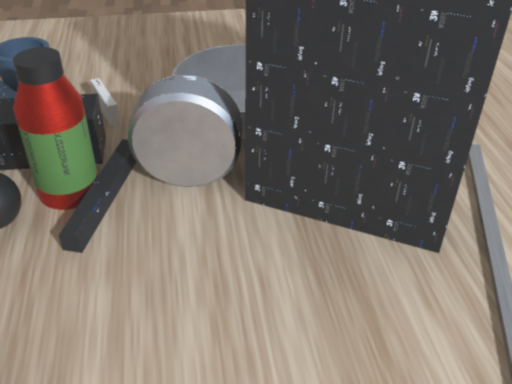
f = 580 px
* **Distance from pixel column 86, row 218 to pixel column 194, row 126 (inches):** 4
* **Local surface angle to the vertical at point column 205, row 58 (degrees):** 10
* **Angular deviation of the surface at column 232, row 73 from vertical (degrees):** 35
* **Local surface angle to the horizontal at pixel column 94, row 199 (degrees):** 1
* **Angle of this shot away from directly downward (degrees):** 51
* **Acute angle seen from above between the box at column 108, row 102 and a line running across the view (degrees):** 62
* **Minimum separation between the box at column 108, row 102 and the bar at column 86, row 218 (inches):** 2
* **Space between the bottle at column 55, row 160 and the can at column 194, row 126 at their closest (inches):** 1
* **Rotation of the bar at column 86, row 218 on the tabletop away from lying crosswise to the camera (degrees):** 79
